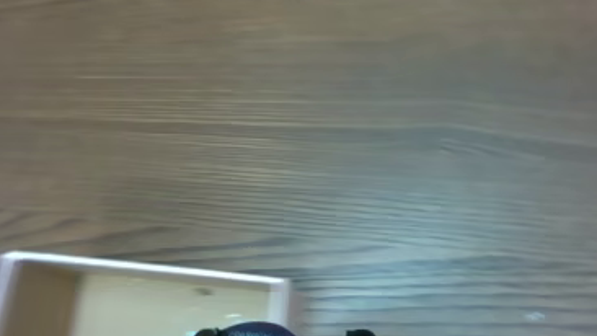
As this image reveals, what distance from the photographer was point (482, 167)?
41.8cm

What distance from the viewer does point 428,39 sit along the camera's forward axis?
459mm

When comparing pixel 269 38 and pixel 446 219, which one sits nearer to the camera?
pixel 446 219

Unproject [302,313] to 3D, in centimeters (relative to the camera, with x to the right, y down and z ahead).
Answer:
(0.3, 11.1, 40.2)

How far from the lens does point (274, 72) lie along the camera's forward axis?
1.544ft

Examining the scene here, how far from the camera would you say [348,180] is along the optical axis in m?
0.43

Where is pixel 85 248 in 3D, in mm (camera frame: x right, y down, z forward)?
(-183, 69, 447)

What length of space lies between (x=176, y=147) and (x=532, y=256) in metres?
0.30

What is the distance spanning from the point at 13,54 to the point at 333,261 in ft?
1.26

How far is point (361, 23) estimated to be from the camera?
0.47 meters

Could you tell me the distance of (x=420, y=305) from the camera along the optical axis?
39.3cm

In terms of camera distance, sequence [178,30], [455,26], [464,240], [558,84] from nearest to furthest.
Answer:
[464,240], [558,84], [455,26], [178,30]

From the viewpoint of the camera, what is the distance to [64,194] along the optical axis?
1.527 ft

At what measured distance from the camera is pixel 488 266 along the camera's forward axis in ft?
1.30

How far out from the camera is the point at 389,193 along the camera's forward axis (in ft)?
1.39

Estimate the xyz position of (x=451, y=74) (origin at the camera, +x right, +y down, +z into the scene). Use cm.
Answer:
(12.7, -7.8, 44.6)

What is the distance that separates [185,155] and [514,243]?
274 millimetres

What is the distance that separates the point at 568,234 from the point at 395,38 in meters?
0.21

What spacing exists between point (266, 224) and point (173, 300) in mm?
96

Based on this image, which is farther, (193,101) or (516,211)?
(193,101)

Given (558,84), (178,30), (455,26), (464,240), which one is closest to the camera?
(464,240)

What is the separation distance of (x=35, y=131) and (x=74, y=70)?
0.07 m
